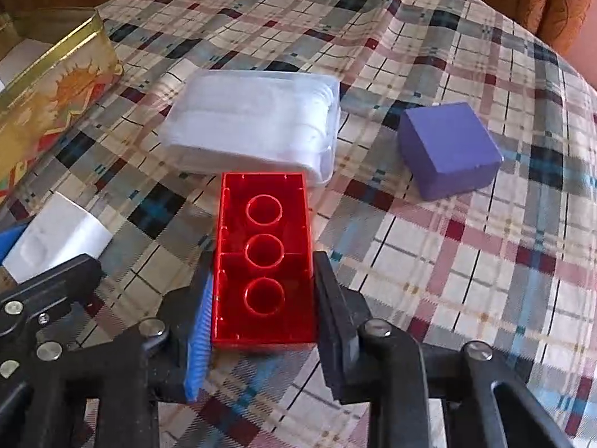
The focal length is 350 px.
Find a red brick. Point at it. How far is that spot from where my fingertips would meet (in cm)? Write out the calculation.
Where the fingertips would meet: at (263, 268), depth ≈ 12.9 cm
Red brick: at (264, 264), depth ≈ 11.4 cm
Forward = object depth - fingertip depth = 11.4 - 12.9 = -1.5 cm
Right of the fingertips ≈ 0.0 cm
Down from the fingertips ≈ -0.6 cm
Total distance = √(forward² + right² + down²) = √((-1.5)² + 0.0² + (-0.6)²) = 1.6 cm
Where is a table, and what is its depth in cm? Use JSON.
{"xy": [482, 236], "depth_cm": 12.2}
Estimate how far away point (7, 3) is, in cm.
99.9
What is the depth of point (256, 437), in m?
0.09
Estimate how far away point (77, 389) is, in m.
0.06
